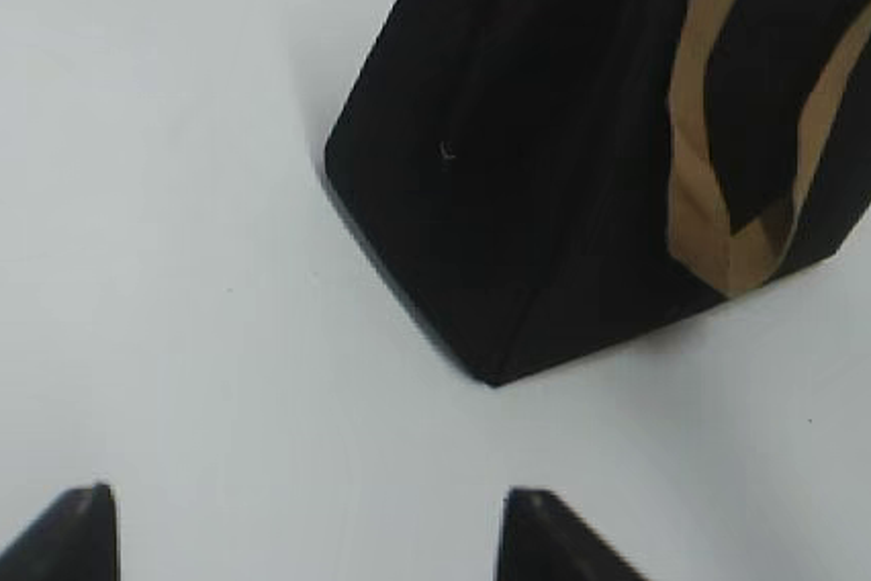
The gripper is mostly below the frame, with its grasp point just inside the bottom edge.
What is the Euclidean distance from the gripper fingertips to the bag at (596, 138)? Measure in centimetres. 26.7
